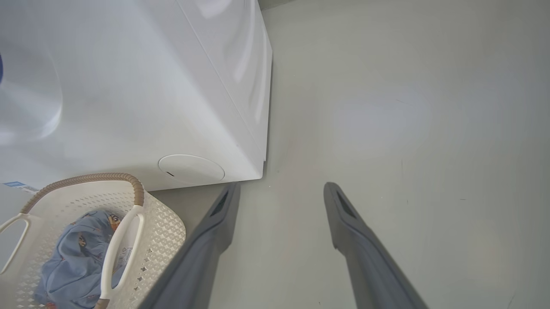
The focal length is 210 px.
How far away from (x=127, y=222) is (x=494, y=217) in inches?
18.72

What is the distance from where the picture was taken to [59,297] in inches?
11.74

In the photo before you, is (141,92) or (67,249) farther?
(67,249)

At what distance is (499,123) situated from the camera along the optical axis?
0.337 m

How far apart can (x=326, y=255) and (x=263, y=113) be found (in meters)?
0.274

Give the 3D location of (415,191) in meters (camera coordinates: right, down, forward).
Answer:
(0.215, 0.059, 0.321)

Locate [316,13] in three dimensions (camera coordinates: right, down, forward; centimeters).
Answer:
(13.0, -44.5, 66.7)

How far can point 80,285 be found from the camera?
1.031 ft

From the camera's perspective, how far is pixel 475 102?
1.204 ft

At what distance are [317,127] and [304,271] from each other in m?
0.260

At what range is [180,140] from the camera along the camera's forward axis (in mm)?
282

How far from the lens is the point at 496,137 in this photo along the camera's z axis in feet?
1.073

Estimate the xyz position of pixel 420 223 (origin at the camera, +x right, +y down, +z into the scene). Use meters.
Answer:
(0.206, 0.100, 0.298)

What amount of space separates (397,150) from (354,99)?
143 mm

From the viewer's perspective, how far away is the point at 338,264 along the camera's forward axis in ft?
0.981

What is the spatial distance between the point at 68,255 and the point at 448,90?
2.347ft

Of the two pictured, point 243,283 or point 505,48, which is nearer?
point 243,283

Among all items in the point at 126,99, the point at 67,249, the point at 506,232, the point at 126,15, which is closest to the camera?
the point at 126,15

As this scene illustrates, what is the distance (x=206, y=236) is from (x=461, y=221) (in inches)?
14.12

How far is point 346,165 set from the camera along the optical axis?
0.373 metres

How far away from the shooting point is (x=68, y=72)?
191mm

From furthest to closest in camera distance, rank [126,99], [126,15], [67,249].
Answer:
[67,249] → [126,99] → [126,15]

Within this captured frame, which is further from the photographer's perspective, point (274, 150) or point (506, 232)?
point (274, 150)
